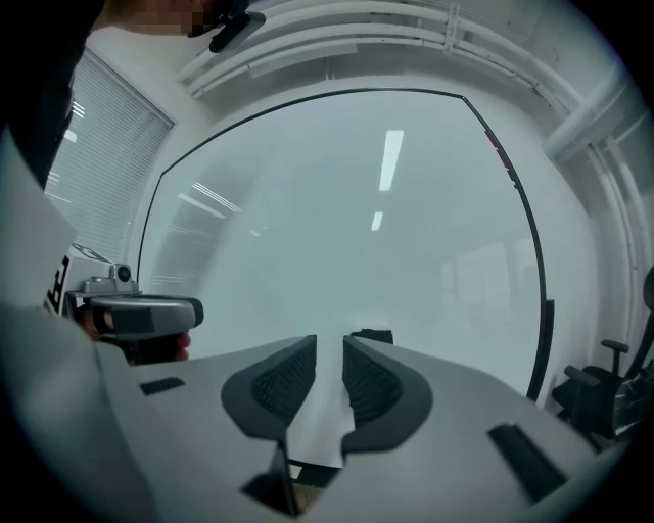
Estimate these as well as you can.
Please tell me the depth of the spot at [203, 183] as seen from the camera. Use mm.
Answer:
Approximately 342 millimetres
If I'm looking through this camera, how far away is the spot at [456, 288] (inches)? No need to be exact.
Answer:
Approximately 8 inches
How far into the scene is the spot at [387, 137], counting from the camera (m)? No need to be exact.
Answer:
Approximately 0.27 metres
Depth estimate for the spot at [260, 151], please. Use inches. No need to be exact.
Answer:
Approximately 12 inches
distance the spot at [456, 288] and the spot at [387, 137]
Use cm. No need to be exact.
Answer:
Approximately 33 centimetres
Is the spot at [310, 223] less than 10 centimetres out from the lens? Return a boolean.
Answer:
False
